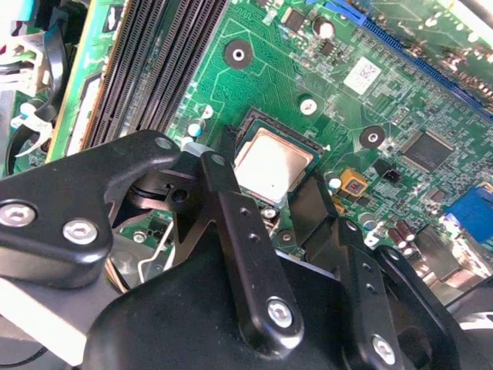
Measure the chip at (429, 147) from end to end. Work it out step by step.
True size: about 1.7 cm
Endpoints: (414, 164), (438, 138)
Size in pixels = sqrt((438 - 414)^2 + (164 - 138)^2) = 35 px
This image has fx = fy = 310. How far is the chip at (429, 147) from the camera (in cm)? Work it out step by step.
Distance = focal length * true size / size in pixels = 310 * 1.7 / 35 = 15.1 cm
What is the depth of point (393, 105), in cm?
14.0
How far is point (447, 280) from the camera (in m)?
0.153
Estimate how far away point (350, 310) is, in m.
0.078
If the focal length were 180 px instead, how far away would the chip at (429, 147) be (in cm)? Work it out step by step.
Distance = focal length * true size / size in pixels = 180 * 1.7 / 35 = 8.7 cm
